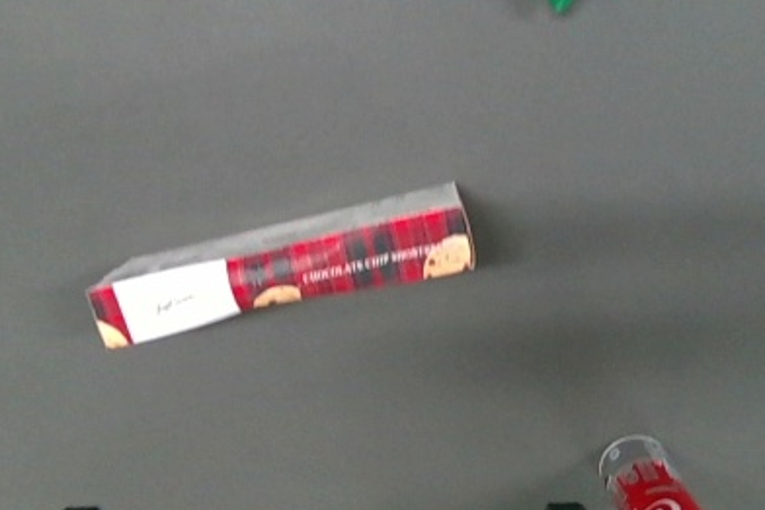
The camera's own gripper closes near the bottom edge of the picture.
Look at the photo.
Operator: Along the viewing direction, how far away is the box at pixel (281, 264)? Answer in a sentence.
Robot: The camera is 0.445 metres from the box.
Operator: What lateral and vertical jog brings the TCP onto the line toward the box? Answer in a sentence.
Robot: Move 0.041 metres to the left and 0.005 metres up to align with the box.
